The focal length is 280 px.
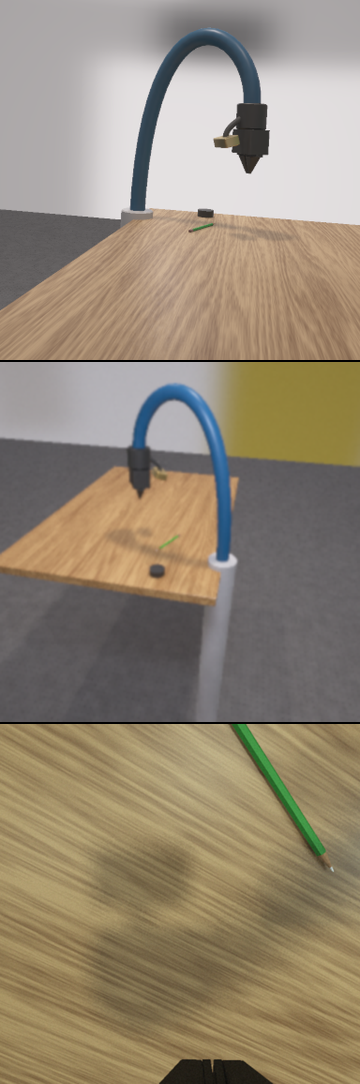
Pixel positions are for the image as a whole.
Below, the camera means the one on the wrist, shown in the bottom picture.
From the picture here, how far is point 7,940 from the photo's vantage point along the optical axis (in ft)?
0.76

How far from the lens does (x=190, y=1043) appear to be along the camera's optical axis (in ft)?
0.87

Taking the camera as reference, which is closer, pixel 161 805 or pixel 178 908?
pixel 161 805

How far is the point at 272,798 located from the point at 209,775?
0.05m

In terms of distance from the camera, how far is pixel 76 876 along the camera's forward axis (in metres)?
0.22

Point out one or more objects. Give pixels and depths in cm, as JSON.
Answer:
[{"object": "pencil", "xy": [282, 791], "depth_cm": 19.4}]

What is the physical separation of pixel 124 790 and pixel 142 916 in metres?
0.10

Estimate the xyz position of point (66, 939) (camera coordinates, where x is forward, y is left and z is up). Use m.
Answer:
(0.231, 0.095, -0.030)

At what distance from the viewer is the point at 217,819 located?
0.20 m

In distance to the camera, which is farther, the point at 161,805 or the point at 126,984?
the point at 126,984

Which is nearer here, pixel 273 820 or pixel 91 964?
pixel 273 820

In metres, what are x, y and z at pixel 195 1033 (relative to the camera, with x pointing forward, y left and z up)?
(0.261, -0.014, -0.122)

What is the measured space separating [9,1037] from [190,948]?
0.19 meters

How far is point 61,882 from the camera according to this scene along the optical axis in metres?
0.22

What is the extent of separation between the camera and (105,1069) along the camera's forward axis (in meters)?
0.27

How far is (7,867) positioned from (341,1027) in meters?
0.32

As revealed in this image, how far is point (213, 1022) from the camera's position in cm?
25.8

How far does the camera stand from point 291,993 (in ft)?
0.82
